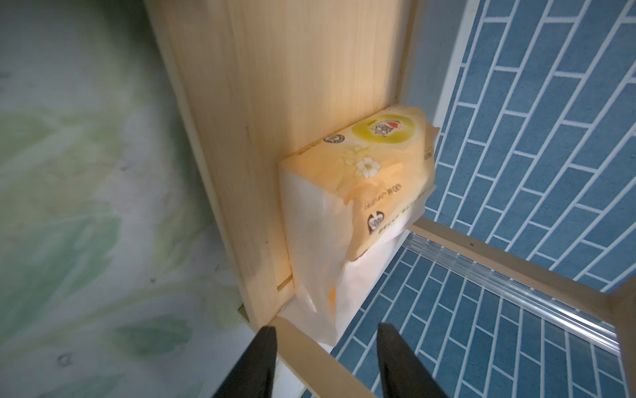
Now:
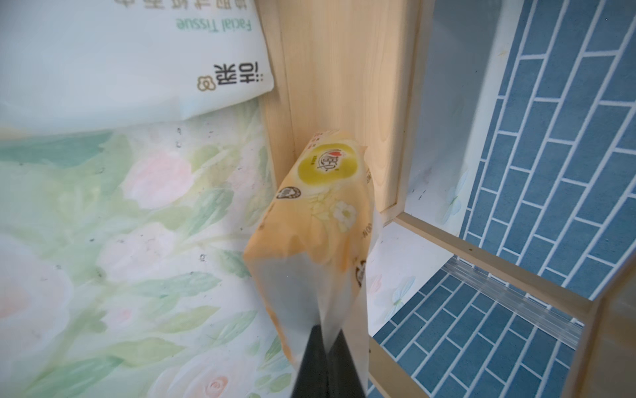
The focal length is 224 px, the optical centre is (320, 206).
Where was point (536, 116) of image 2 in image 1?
[495, 87]
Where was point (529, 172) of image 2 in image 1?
[484, 145]
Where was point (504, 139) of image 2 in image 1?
[463, 111]
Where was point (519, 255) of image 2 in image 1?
[470, 225]
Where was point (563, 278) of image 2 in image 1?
[507, 243]
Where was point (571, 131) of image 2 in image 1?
[526, 103]
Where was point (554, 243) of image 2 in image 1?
[501, 212]
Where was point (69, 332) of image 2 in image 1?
out of view
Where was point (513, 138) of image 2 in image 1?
[471, 110]
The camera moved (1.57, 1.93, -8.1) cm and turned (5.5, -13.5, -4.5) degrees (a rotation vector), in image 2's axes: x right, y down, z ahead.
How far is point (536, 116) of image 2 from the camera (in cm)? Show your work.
In image 1: (495, 87)
Lens distortion: small, but non-square pixels can throw off triangulation
Depth by eye ~ 41.4 cm
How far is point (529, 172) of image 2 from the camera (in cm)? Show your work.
In image 1: (484, 145)
Lens distortion: small
With the camera's turn undone = (484, 145) rotated by (-5.5, 13.5, 4.5) degrees = (584, 174)
Disparity in x = 584 - 529 = 55 px
Pixels from centre = 584 - 320 = 264 px
Depth = (focal length * move right - pixels from centre * move ahead) / disparity = (224 * 1.57 - 264 * (-8.1)) / 55 = (351.68 - (-2138.4)) / 55 = 2490.08 / 55 = 45.3 cm
